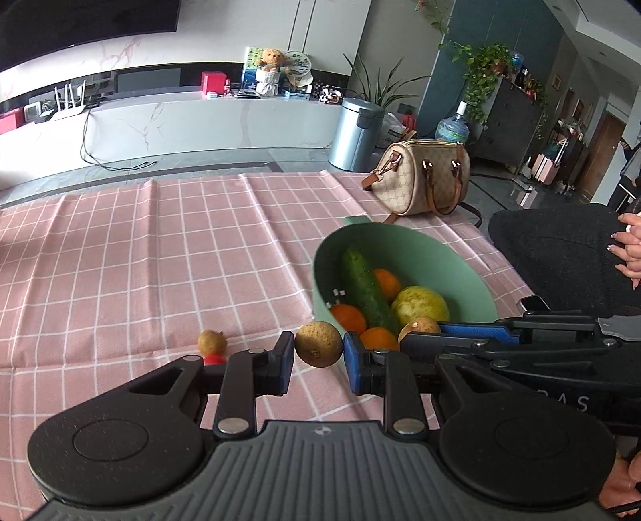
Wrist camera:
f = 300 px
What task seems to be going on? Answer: Moving produce into or out of a bowl
If you measured straight from the surface at (239, 390) to the surface at (84, 275) with a ruler, what would you get? Roughly is fine. Don't use digits. Answer: Three hundred twenty-six millimetres
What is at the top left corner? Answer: A wall-mounted TV screen
Estimate the camera's range to the surface at (159, 126). Roughly is fine. Don't use digits. Answer: One thousand two hundred fifty millimetres
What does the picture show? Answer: A black gripper reaches over a pink checked cloth toward a green bowl of fruit and vegetables in a living room, with a handbag and a trash can behind.
